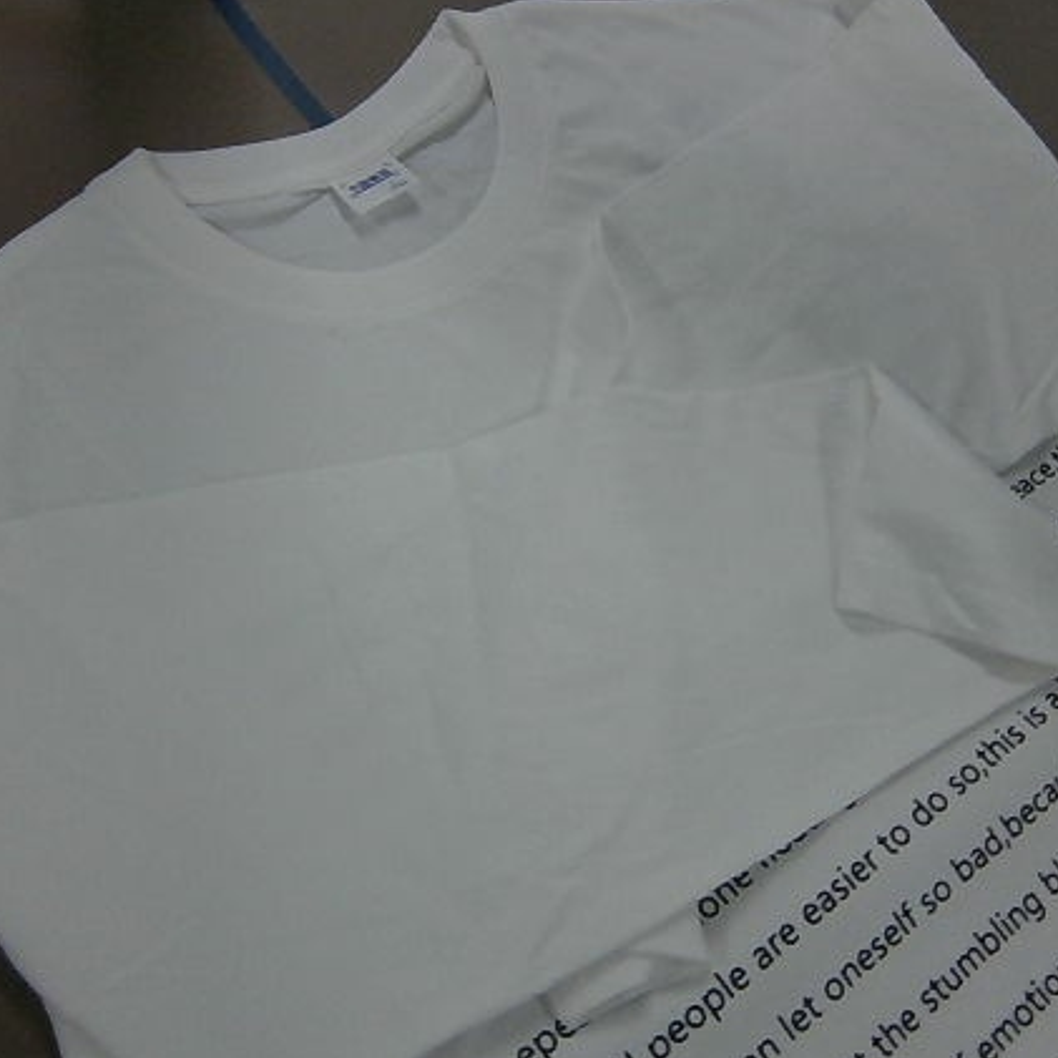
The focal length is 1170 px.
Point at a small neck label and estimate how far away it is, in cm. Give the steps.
Location: (378, 182)
Edges: (342, 201), (408, 169)
Apparent size = √((408 - 342)² + (201 - 169)²) = 73 px
True size ≈ 3.1 cm
Distance from the camera = focal length · true size / apparent size = 1170 · 3.1 / 73 = 49.7 cm
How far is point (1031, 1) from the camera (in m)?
0.59
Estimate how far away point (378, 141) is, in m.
0.49
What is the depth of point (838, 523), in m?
0.44
